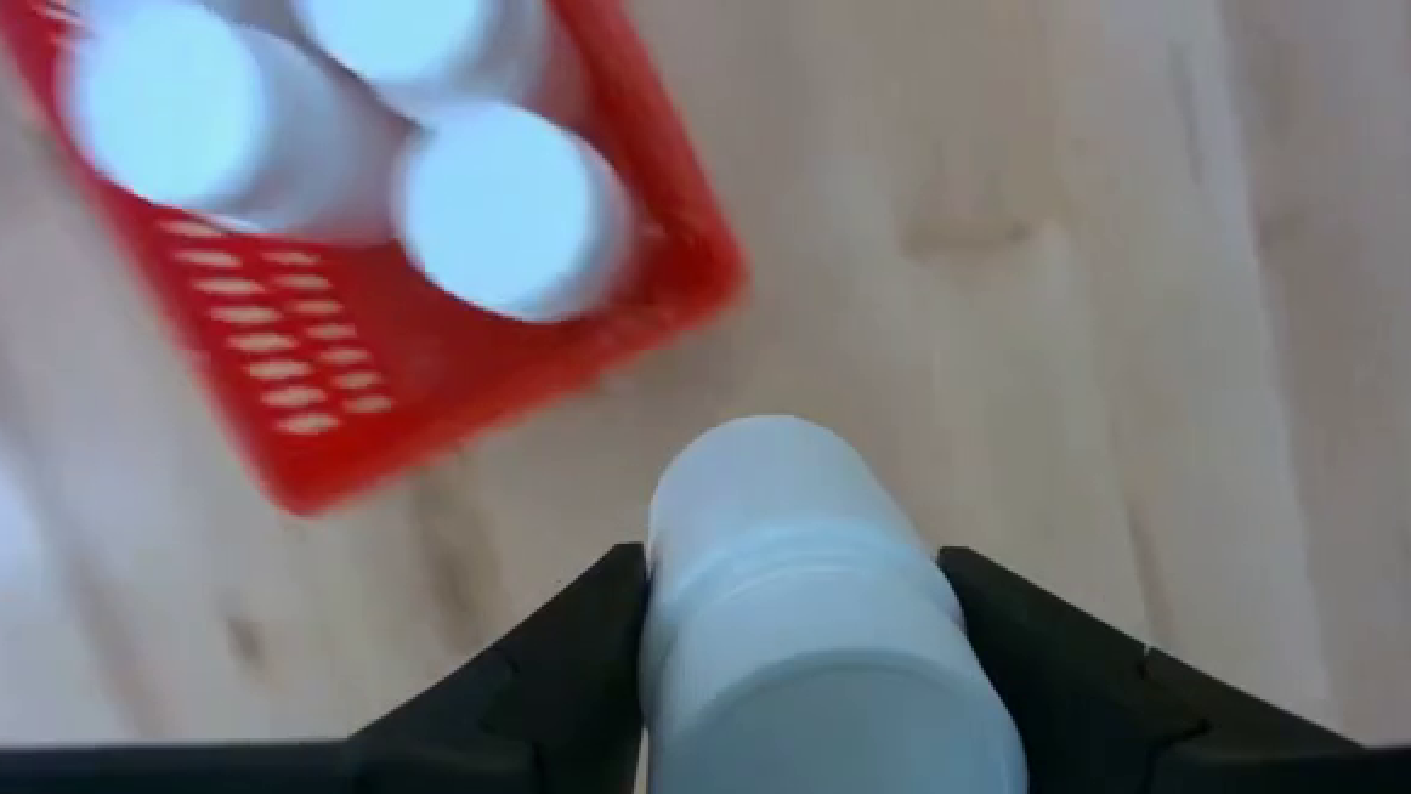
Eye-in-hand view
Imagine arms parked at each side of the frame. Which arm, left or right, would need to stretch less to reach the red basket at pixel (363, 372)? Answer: left
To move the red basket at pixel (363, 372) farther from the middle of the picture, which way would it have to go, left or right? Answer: left
